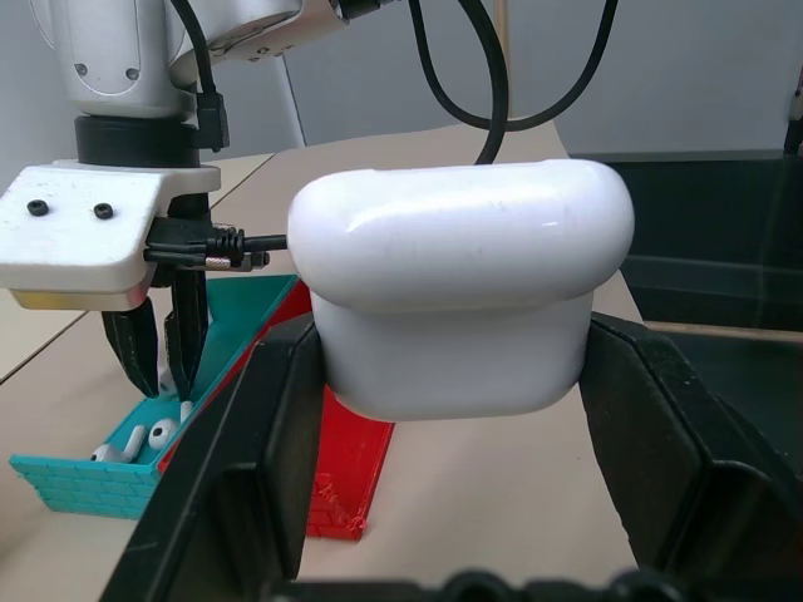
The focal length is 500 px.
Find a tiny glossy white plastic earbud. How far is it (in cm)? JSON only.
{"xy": [154, 439], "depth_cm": 22.0}
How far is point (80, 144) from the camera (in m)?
0.203
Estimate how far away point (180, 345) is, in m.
0.240
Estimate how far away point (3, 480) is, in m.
0.229
